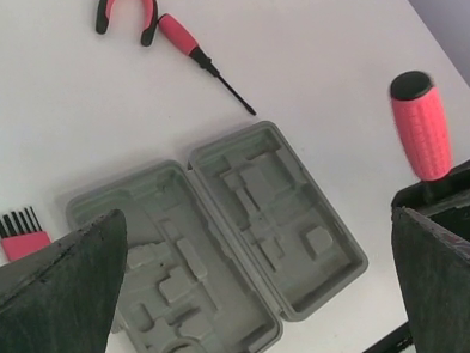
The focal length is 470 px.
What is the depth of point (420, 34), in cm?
81.2
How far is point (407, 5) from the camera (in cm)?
83.9
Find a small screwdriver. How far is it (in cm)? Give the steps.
Pixel: (178, 35)
Opposite edges: (160, 17), (256, 114)
Apparent span = sqrt((256 - 160)^2 + (114 - 17)^2) = 136 px
Actual span ≈ 16.3 cm
Distance from the camera = focal length * actual span / apparent span = 470 * 16.3 / 136 = 56.3 cm
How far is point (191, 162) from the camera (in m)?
0.475
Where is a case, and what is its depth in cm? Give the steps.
Pixel: (239, 242)
Opposite edges: (155, 167), (275, 340)
Apparent span = sqrt((275 - 155)^2 + (340 - 167)^2) = 211 px
Actual span ≈ 20.0 cm
Distance from the camera = focal length * actual span / apparent span = 470 * 20.0 / 211 = 44.5 cm
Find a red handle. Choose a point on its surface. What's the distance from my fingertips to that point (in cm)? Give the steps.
Where the fingertips would meet: at (258, 223), depth ≈ 14.9 cm
Red handle: at (414, 97), depth ≈ 19.4 cm
Ahead = object depth - fingertip depth = 19.4 - 14.9 = 4.5 cm
Right of the fingertips ≈ 6.5 cm
Down from the fingertips ≈ -4.7 cm
Straight-line distance = sqrt(ahead^2 + right^2 + down^2) = sqrt(4.5^2 + 6.5^2 + (-4.7)^2) = 9.2 cm
